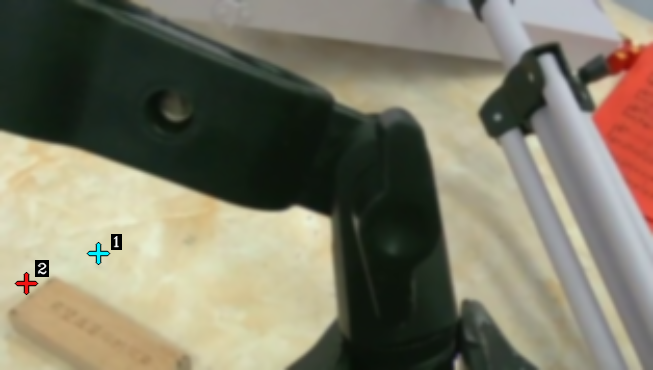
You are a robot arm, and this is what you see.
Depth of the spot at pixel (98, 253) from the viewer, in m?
Looks like 0.315 metres.
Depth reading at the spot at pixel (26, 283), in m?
It's roughly 0.297 metres from the lens.
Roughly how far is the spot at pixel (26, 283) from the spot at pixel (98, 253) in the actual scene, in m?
About 0.034 metres apart.
